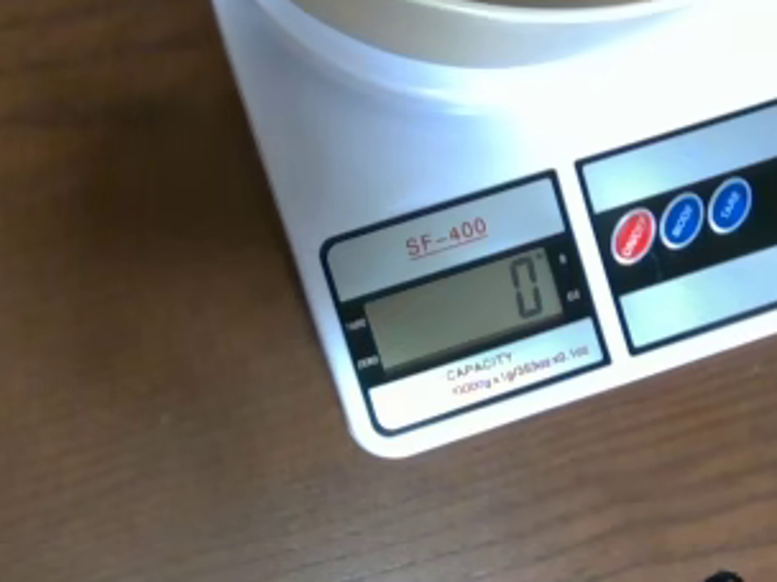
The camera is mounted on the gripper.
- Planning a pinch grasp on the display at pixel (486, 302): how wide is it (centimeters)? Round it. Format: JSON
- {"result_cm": 2}
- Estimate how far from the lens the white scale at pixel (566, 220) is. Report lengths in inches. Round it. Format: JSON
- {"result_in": 9}
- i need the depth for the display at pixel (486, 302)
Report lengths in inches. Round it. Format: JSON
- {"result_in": 9}
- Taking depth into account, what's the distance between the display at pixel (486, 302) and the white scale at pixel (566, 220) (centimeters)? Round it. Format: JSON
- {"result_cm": 3}
